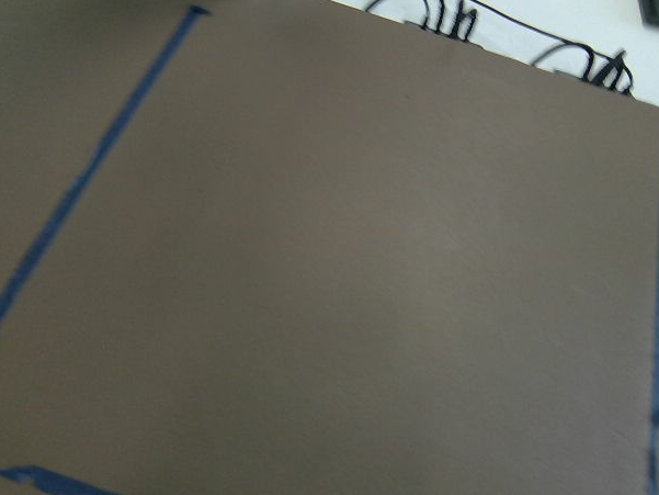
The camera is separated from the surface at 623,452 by 30 centimetres.
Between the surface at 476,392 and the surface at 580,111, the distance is 25 centimetres.
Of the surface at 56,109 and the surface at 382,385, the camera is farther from the surface at 56,109.
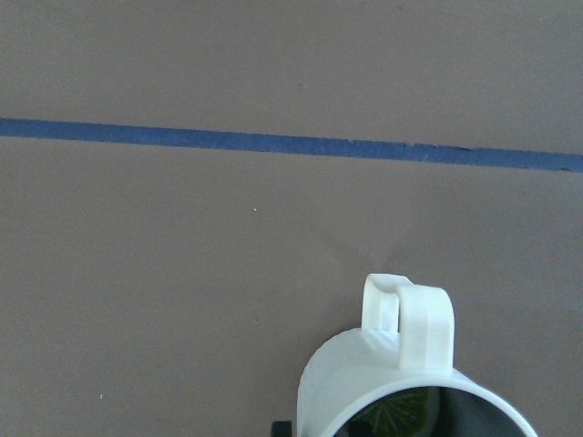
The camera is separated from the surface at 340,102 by 24 centimetres.
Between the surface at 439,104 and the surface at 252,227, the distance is 12 centimetres.
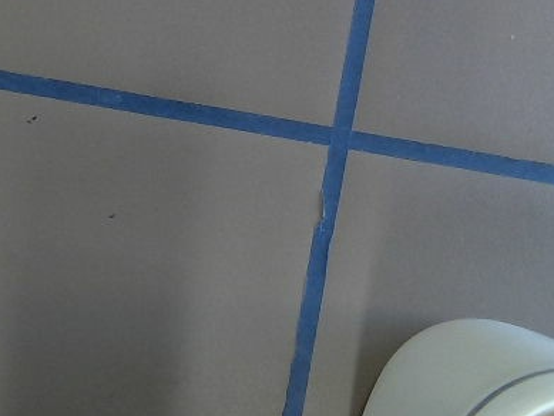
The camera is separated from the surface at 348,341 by 35 centimetres.
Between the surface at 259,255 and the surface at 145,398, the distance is 9 centimetres.
